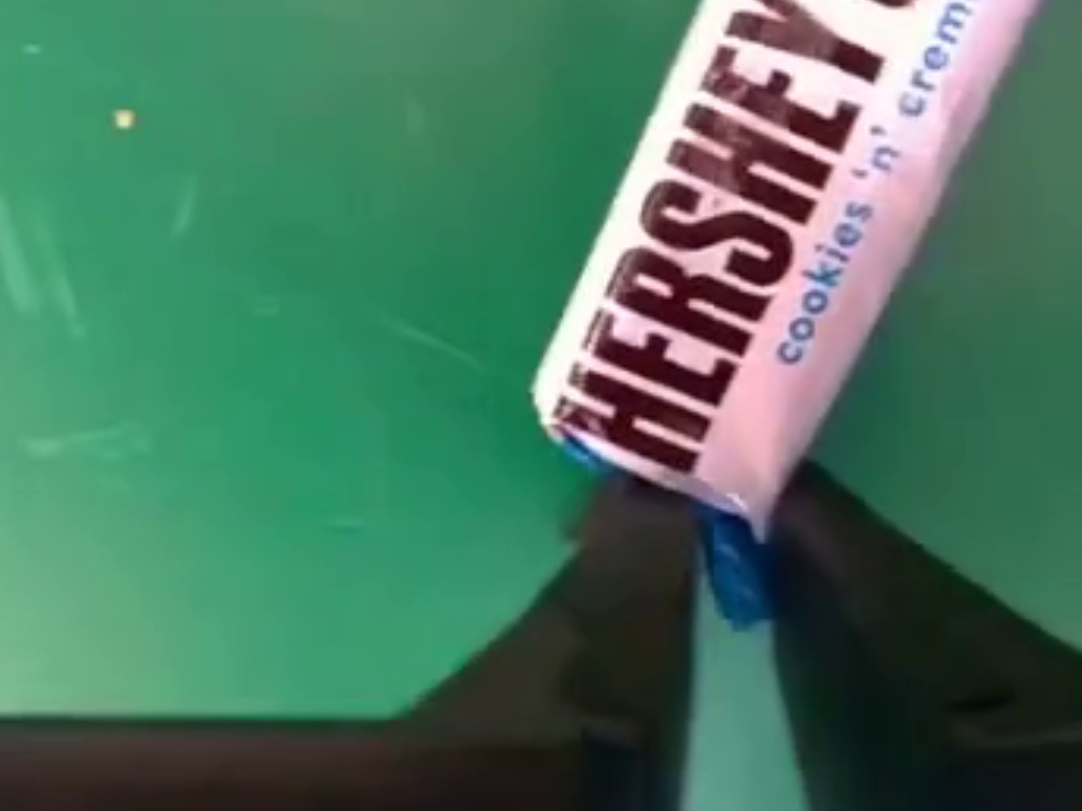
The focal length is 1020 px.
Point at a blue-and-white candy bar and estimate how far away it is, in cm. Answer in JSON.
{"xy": [813, 139], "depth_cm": 8.2}
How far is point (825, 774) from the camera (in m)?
0.083
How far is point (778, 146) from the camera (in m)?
0.082
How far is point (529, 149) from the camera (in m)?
0.091
